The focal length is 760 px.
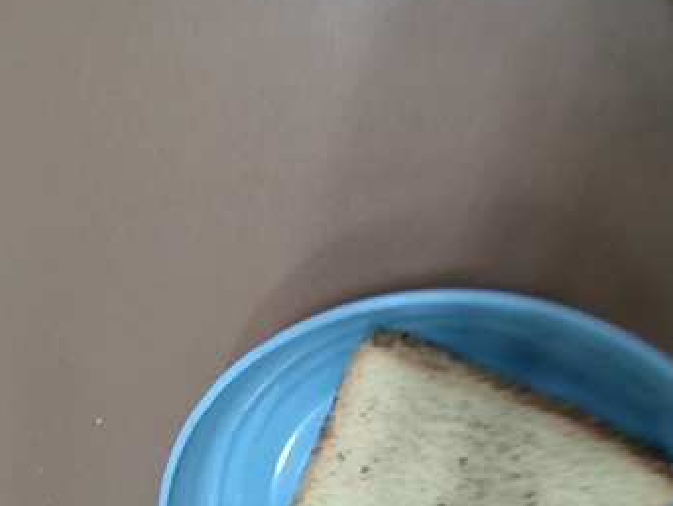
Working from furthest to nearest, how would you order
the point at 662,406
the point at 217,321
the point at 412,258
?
1. the point at 217,321
2. the point at 412,258
3. the point at 662,406

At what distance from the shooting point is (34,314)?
27.0 cm

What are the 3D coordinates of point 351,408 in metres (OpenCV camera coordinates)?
(0.005, 0.046, 0.221)

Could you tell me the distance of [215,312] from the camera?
0.254 m

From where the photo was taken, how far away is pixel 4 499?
300mm

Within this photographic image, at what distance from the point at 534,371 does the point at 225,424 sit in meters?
0.098

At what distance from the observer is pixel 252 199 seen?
0.239 m

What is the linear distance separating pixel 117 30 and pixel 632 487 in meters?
0.202

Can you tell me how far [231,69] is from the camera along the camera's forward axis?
0.752 ft

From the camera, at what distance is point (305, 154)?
23.1cm

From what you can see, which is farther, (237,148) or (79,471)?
(79,471)

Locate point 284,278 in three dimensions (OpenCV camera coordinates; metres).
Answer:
(-0.016, 0.009, 0.245)

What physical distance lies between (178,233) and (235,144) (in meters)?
0.035

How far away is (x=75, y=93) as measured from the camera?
243mm

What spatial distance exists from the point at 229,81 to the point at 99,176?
53 mm

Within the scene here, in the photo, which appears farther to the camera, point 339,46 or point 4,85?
point 4,85

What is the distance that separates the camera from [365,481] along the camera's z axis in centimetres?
22.6

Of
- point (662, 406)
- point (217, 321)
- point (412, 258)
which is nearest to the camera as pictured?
point (662, 406)

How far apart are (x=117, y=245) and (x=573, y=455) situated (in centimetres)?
15.8

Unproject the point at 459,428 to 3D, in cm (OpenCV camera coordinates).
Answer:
(3.6, 5.1, 21.7)

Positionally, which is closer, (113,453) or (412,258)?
(412,258)

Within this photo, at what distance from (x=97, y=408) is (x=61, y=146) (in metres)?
0.091

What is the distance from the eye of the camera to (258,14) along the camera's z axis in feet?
0.730
